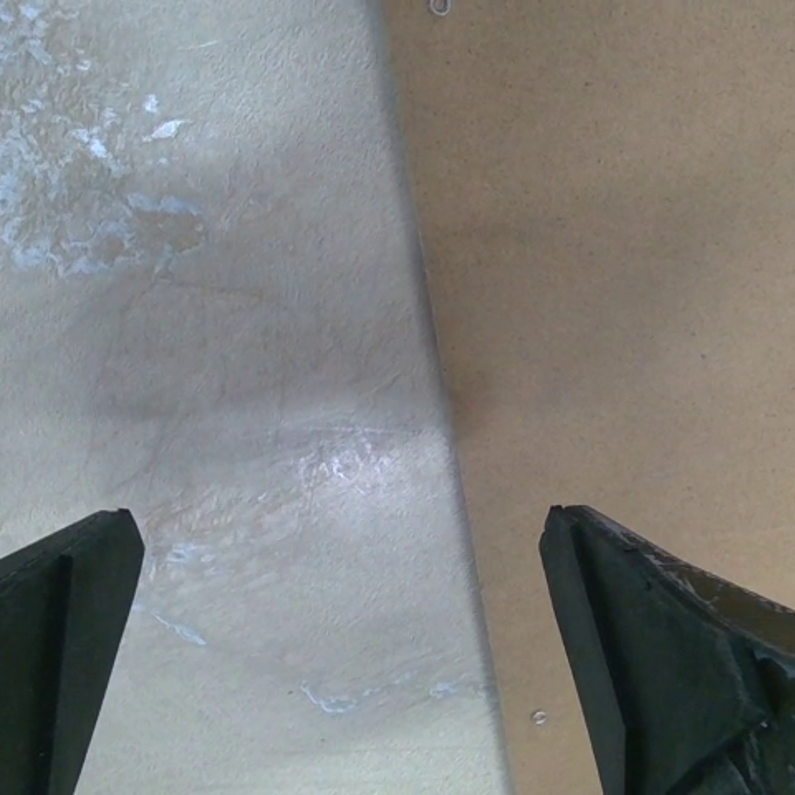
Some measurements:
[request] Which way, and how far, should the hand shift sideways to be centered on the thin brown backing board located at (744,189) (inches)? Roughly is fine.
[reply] 4 in to the right.
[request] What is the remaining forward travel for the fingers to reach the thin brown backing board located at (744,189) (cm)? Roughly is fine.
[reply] 7 cm.
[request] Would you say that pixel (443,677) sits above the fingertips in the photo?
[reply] No.
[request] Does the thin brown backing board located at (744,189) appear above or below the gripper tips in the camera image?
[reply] Above.
